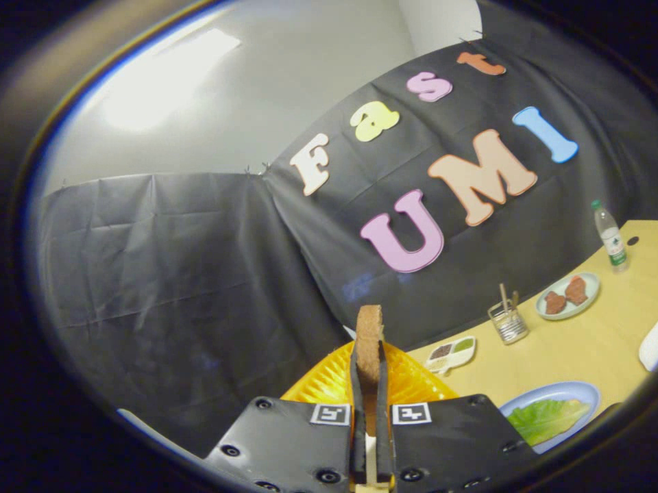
What depth would a depth sensor at the camera report for the surface at (325,309)?
Options: 21.6 inches | 40.3 inches
40.3 inches
what's the gap in depth from the surface at (405,171) to the surface at (325,146)
Options: 4.8 inches | 9.6 inches | 19.4 inches
9.6 inches
Range to the small white divided dish located at (454,354)?
Options: 20.6 inches | 11.6 inches | 36.7 inches | 6.5 inches
20.6 inches
Quick sanity check: the surface at (233,207) more than 32 inches out from the camera?
Options: No | Yes
Yes
